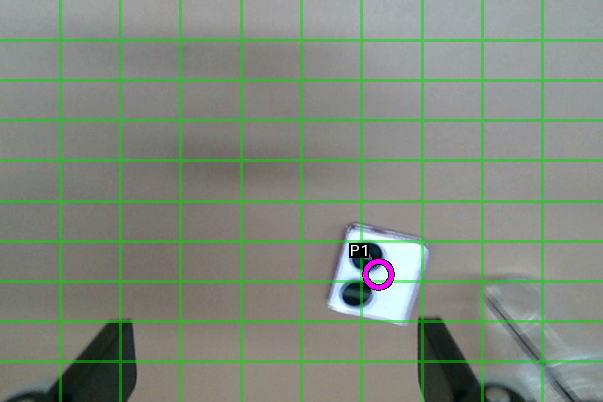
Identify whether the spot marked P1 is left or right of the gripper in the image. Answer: Should be right.
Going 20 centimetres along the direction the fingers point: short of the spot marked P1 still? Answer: yes
